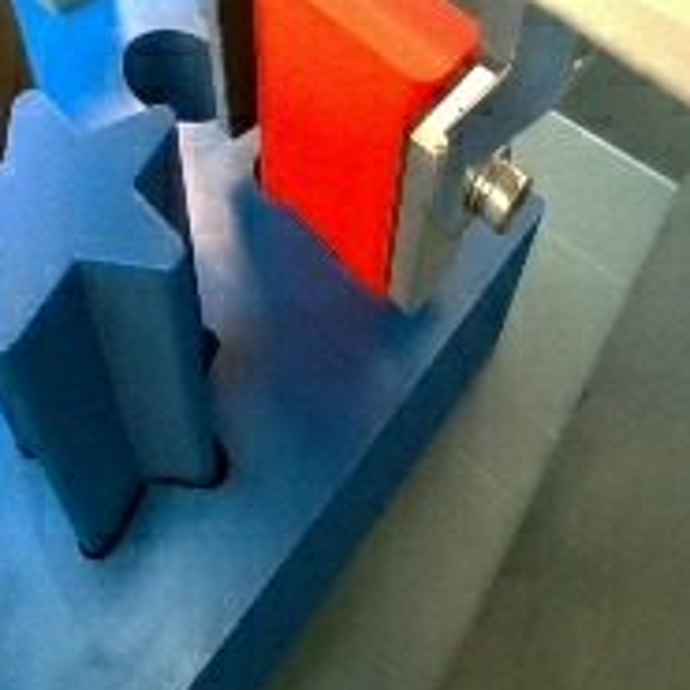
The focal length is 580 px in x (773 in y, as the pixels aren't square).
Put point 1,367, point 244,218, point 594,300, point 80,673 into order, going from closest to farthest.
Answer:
point 1,367 < point 80,673 < point 244,218 < point 594,300

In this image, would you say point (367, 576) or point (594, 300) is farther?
point (594, 300)

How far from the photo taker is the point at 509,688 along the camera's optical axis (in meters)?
0.14

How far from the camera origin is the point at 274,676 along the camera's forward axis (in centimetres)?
15.2

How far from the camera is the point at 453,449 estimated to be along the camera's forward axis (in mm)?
186

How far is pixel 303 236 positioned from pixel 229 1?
0.160 feet

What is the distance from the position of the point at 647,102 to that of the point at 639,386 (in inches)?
4.58

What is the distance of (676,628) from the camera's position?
12.4cm

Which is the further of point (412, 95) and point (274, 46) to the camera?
point (274, 46)

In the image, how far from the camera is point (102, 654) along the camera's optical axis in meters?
0.10

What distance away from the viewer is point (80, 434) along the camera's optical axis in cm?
9.8

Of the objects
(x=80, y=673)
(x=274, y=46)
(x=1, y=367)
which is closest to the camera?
(x=1, y=367)

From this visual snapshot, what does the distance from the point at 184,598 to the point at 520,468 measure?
0.370ft

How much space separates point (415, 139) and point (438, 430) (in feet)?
0.32

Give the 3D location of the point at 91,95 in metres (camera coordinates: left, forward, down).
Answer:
(0.081, 0.176, -0.060)

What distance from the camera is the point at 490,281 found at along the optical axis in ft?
0.51

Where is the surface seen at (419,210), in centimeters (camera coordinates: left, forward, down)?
(-1.4, 11.1, -1.9)

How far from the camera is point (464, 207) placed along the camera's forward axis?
0.375ft

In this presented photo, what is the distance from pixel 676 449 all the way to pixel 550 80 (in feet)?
0.30

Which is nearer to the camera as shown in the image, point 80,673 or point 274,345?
point 80,673

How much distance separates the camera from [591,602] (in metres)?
0.14

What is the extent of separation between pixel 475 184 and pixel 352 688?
0.10m

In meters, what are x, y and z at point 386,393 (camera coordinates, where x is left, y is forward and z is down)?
(-0.009, 0.136, 0.008)
